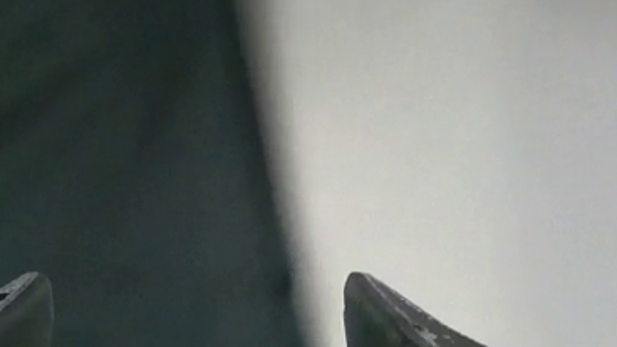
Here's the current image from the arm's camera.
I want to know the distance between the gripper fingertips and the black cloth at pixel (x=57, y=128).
Around 111 millimeters, I'd say.
